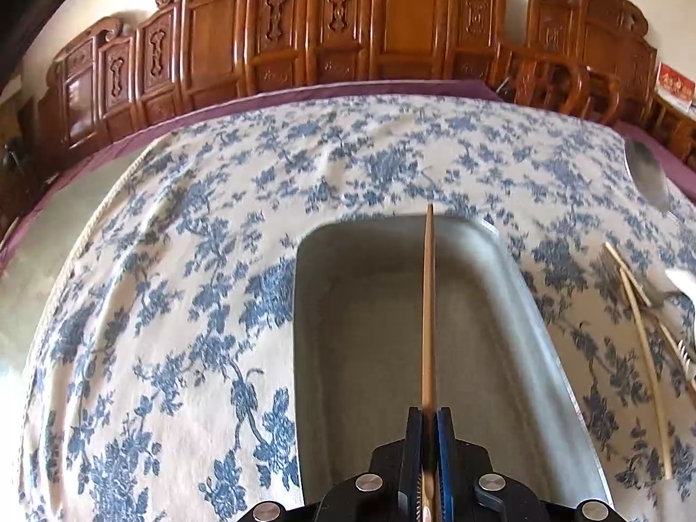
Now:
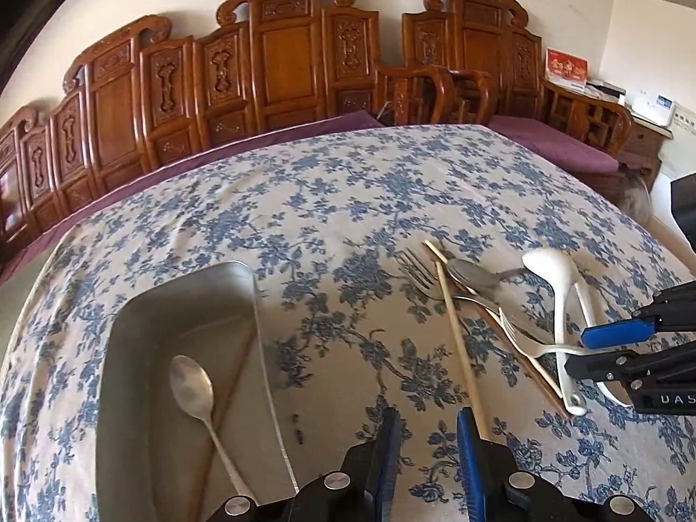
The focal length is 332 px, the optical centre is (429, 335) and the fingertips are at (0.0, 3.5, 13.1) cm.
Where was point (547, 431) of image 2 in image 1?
out of view
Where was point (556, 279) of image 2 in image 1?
out of view
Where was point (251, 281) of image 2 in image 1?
[486, 246]
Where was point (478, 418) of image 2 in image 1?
[661, 420]
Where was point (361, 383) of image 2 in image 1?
[578, 372]
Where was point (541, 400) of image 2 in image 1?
[693, 412]
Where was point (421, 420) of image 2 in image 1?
[625, 415]
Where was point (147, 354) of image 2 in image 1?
[318, 294]
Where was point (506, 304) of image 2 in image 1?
[670, 323]
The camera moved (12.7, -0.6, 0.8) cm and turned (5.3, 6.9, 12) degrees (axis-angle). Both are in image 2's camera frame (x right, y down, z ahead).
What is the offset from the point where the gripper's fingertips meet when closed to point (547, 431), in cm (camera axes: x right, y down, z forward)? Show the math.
In image 1: out of view, so can't triangulate
Depth ≈ 20.2 cm
Right of the camera ≈ 7.8 cm
Down from the camera ≈ 6.3 cm
Offset = (right, down, depth) − fingertips = (7.8, 6.3, 20.2) − (0.0, 3.5, 13.1) = (7.8, 2.8, 7.1) cm
Between the fingers? no
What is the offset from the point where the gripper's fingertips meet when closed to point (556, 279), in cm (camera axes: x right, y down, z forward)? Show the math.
In image 1: out of view, so can't triangulate
Depth ≈ 25.8 cm
Right of the camera ≈ 10.5 cm
Down from the camera ≈ -4.7 cm
Offset = (right, down, depth) − fingertips = (10.5, -4.7, 25.8) − (0.0, 3.5, 13.1) = (10.5, -8.2, 12.7) cm
Between the fingers? no
